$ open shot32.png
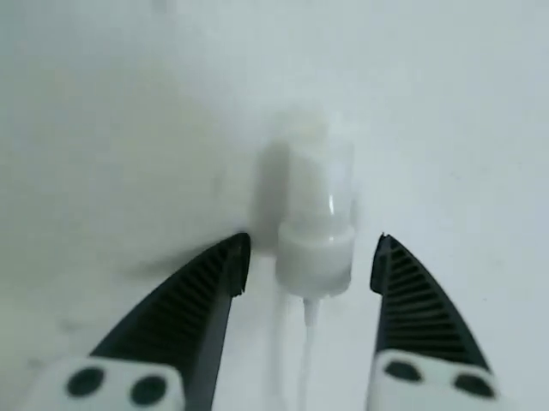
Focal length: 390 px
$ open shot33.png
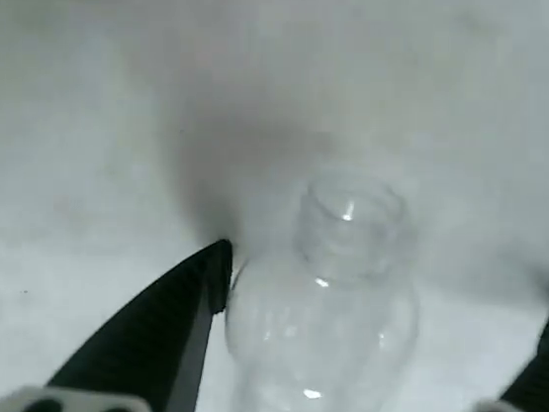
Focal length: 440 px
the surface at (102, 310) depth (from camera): 6.5 inches
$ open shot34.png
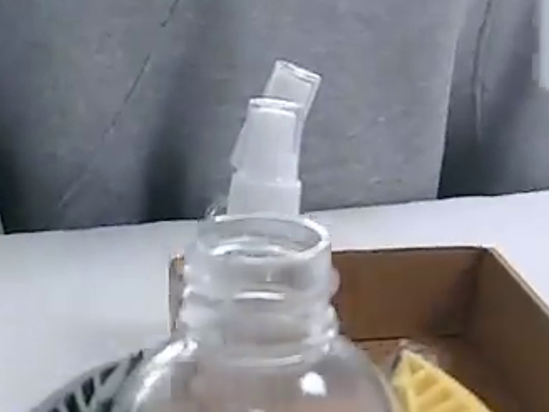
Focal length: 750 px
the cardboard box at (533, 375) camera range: 12.0 inches
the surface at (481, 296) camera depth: 14.0 inches
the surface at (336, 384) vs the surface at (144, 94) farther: The surface at (144, 94)
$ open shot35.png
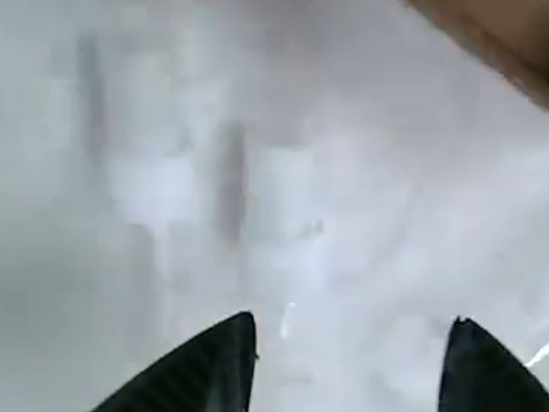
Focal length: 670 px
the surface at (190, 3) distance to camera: 6.1 inches
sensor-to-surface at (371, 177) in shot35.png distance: 6.7 inches
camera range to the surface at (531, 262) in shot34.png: 17.7 inches
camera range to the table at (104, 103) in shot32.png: 4.0 inches
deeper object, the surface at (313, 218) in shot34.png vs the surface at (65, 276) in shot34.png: The surface at (313, 218) in shot34.png
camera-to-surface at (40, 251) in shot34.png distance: 16.9 inches
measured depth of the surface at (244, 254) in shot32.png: 5.0 inches
